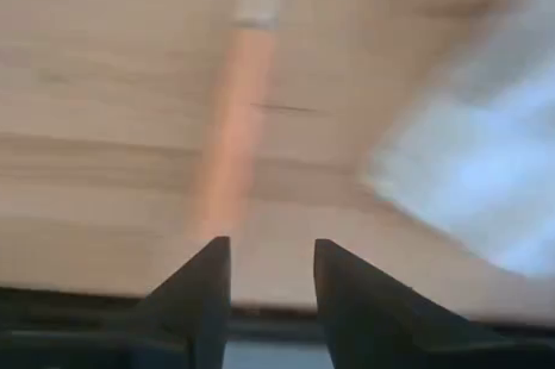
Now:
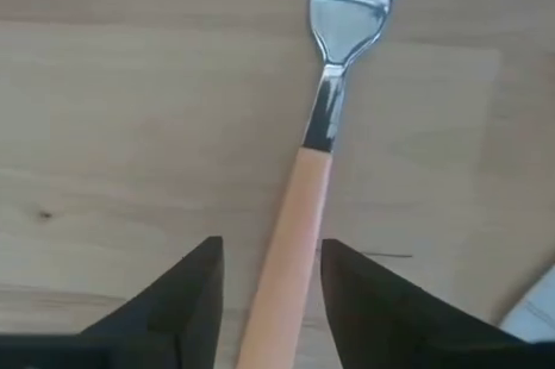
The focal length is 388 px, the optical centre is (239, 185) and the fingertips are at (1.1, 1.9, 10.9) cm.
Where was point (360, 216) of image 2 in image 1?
[278, 78]
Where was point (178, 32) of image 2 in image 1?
out of view
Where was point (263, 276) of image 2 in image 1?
[215, 131]
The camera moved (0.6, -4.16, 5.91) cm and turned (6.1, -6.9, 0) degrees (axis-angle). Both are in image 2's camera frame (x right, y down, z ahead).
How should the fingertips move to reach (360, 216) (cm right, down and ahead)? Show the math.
Same point in image 1: (278, 78)
Lens distortion: small
Corrected for the turn = (278, 78) rotated by (-6.1, 6.9, 0) degrees = (325, 120)
Parallax in y = 120 − 216 = -96 px
Pixels from centre = 120 − 185 = -65 px
Depth = (focal length × move down − pixels from centre × move ahead) ÷ parallax = (388 × (-4.16) − (-65) × 5.91) ÷ (-96) = (-1614.08 − (-384.15)) ÷ (-96) = -1229.93 ÷ (-96) = 12.8 cm
Right of the camera = (x − centre x) × depth ÷ focal length = (360 − 239) × 12.8 ÷ 388 = 4.0 cm
Down from the camera = (y − centre y) × depth ÷ focal length = (216 − 185) × 12.8 ÷ 388 = 1.0 cm
Offset = (right, down, depth) − fingertips = (4.0, 1.0, 12.8) − (1.1, 1.9, 10.9) = (2.9, -0.9, 1.9) cm
Is that point where the fingertips would close? no
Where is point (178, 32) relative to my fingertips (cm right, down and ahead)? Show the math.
Same point in image 1: out of view, so can't triangulate
Estimated depth ≈ 12.2 cm
Right of the camera = (x − centre x) × depth ÷ focal length = (178 − 239) × 12.2 ÷ 388 = -1.9 cm
Down from the camera = (y − centre y) × depth ÷ focal length = (32 − 185) × 12.2 ÷ 388 = -4.8 cm
Offset = (right, down, depth) − fingertips = (-1.9, -4.8, 12.2) − (1.1, 1.9, 10.9) = (-3.0, -6.7, 1.3) cm
Is that point where the fingertips would close? no
